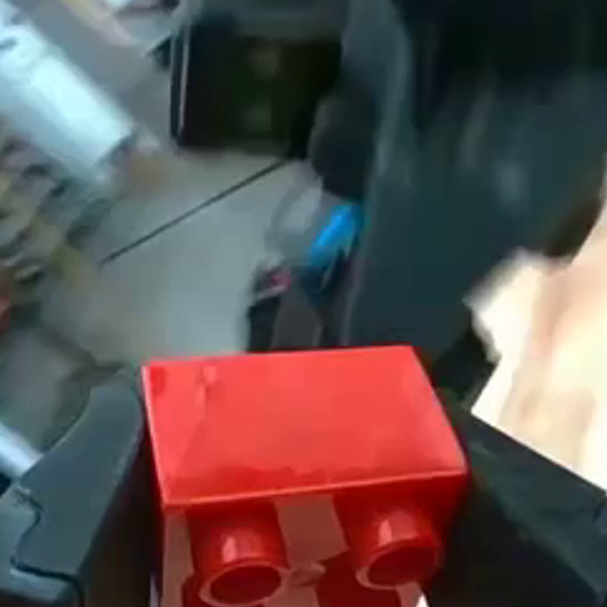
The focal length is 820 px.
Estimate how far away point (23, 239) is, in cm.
465.6
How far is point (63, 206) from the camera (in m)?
4.80
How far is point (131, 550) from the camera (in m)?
0.08
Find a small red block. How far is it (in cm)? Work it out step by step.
Position in the image: (302, 440)
Endpoints: (161, 518), (456, 502)
Span in the image = √((456 − 161)² + (518 − 502)²) = 295 px
Real span ≈ 3.1 cm
Depth = focal length × real span ÷ span in the image = 820 × 3.1 ÷ 295 = 8.6 cm
